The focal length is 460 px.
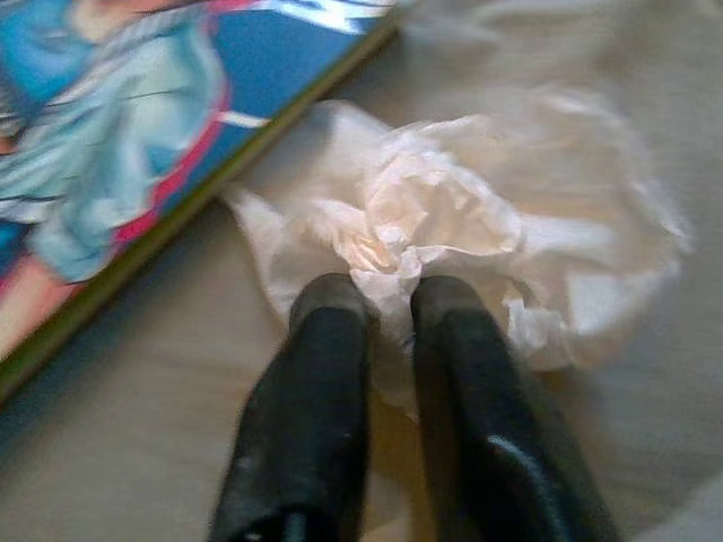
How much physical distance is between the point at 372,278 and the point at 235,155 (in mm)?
43

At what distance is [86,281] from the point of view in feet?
0.310

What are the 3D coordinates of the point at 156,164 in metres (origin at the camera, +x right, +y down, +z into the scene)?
(-0.045, -0.023, 0.099)

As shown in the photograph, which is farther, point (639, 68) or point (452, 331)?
point (639, 68)

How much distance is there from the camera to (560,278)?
102mm

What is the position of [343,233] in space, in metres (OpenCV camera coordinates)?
(-0.005, -0.008, 0.108)

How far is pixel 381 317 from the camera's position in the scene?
0.304ft

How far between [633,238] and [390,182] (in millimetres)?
60

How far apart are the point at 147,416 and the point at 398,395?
5.7 centimetres

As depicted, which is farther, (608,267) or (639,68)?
(639,68)

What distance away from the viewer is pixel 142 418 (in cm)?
10.2

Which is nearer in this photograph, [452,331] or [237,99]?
[452,331]

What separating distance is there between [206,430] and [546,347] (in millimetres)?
78

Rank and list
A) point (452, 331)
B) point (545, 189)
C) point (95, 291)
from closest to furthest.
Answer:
point (452, 331), point (95, 291), point (545, 189)

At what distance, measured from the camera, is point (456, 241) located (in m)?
0.106

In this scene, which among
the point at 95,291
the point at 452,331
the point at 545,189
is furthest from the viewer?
the point at 545,189

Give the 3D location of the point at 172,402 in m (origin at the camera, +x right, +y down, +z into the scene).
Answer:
(-0.044, 0.030, 0.104)

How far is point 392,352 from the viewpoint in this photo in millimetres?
91

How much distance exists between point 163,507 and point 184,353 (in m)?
0.034

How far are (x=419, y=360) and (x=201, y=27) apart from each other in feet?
0.299

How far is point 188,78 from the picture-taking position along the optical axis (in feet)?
0.337

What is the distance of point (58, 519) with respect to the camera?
9.9cm

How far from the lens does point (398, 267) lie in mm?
99
